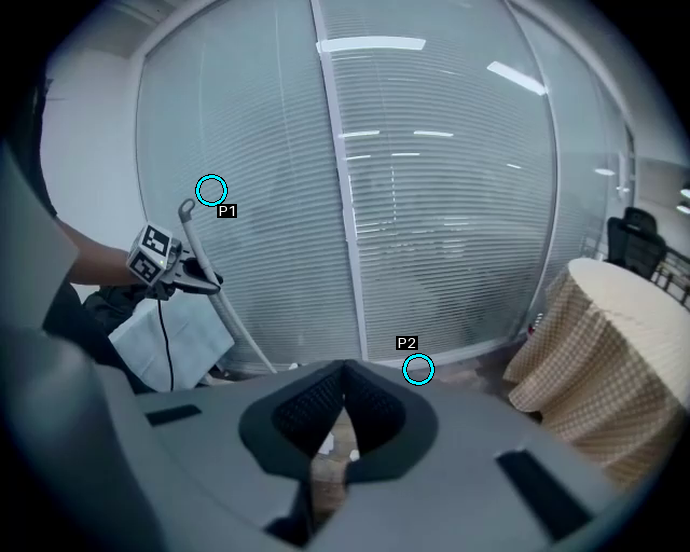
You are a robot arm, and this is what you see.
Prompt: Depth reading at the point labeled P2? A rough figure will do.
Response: It's about 90 cm away.

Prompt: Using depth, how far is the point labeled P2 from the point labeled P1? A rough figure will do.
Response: roughly 142 cm

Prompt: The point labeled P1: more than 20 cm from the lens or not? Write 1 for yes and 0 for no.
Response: 1

